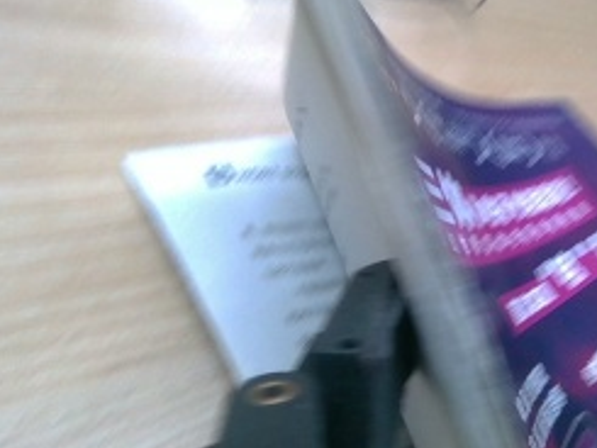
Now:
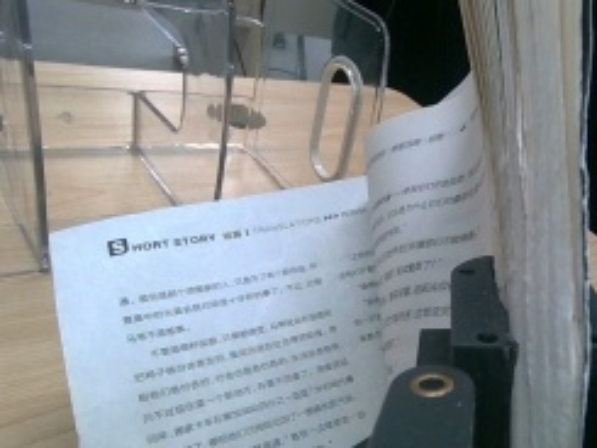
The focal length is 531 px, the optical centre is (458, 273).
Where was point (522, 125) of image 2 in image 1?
moved
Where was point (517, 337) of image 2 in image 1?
moved
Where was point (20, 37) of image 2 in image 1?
out of view
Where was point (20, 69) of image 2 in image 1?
out of view
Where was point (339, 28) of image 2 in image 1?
out of view
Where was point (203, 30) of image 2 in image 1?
out of view
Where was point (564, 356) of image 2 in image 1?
moved
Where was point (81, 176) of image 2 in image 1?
out of view
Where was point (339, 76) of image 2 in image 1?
out of view
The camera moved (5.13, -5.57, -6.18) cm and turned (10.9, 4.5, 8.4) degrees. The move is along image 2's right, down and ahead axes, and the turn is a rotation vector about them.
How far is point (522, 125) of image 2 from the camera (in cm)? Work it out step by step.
In image 1: it moved, so can't triangulate
Estimated depth ≈ 8.2 cm
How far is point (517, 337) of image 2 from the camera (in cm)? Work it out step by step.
In image 1: it moved, so can't triangulate
Estimated depth ≈ 8.2 cm
